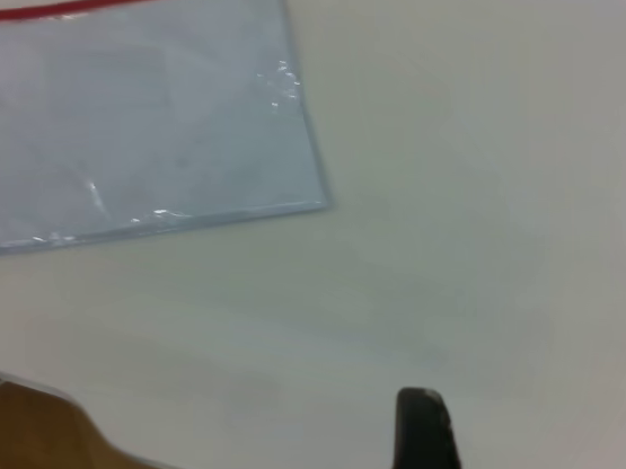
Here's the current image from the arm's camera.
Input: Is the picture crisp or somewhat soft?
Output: Somewhat soft
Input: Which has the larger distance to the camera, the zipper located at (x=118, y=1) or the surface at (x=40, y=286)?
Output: zipper located at (x=118, y=1)
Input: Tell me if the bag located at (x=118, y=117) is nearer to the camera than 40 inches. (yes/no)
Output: yes
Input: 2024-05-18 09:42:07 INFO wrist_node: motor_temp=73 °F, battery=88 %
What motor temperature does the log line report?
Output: The log line reports a motor temperature of 73 °F.
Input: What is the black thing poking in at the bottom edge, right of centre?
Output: A gripper finger tip
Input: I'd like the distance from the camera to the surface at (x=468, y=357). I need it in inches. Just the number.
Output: 19.2
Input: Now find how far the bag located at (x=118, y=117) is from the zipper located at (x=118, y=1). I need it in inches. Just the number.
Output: 4.9
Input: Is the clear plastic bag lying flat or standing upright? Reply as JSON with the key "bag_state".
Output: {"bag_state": "lying flat"}
